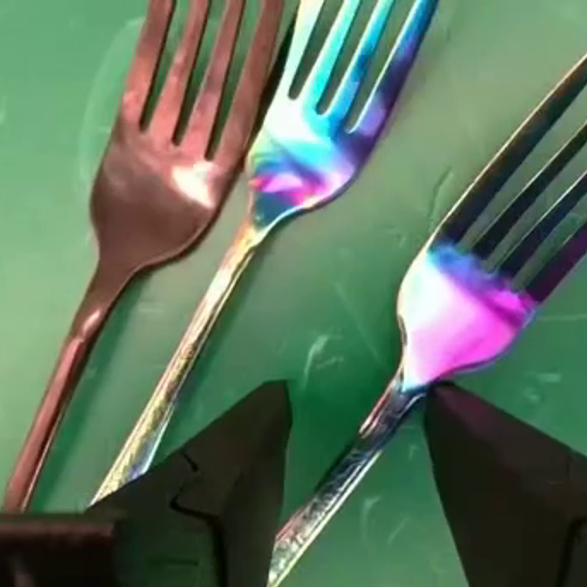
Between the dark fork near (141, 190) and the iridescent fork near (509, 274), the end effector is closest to the iridescent fork.
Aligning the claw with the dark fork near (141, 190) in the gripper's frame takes 4.3 cm to the left and 4.0 cm up.
